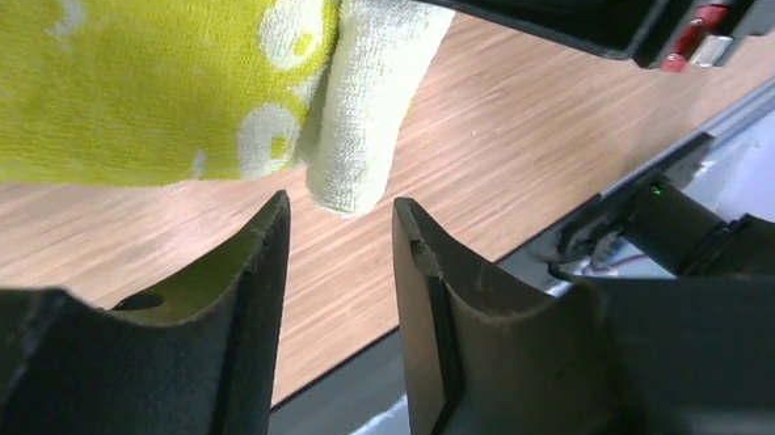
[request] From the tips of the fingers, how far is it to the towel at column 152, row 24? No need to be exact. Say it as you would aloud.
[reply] Seven centimetres.
